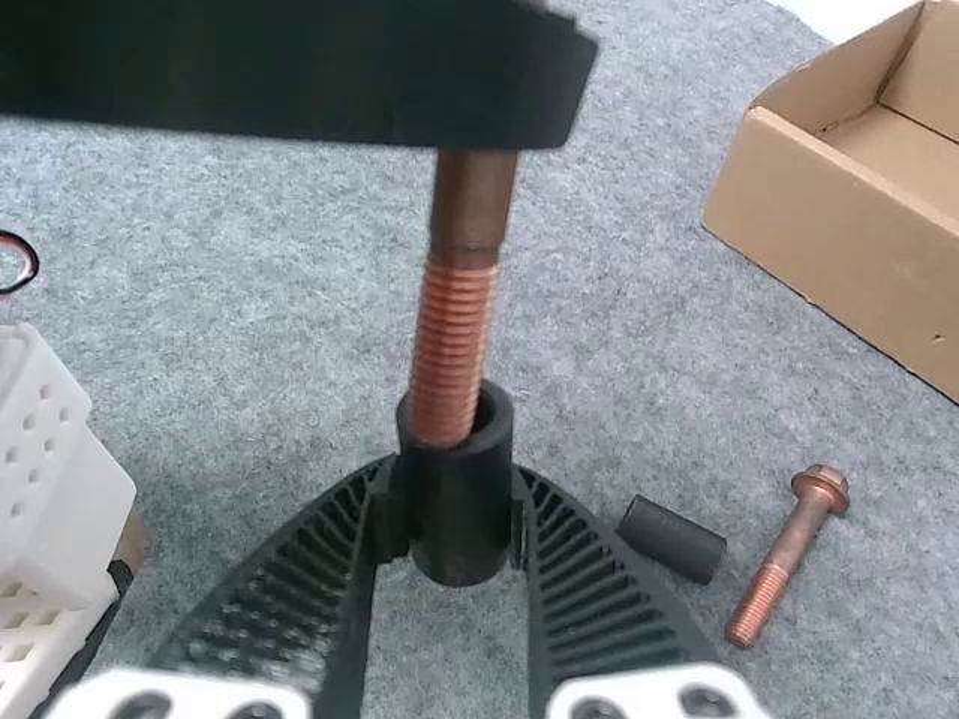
distance between the loose black sleeve at (673, 535) and the loose copper bolt at (785, 551) (cm) ... 4.2
camera-to-loose copper bolt at (785, 551) distance (cm) ... 23.6
width (the loose black sleeve at (673, 535)) (cm) ... 1.7
the loose black sleeve at (673, 535) camera distance (cm) ... 22.9
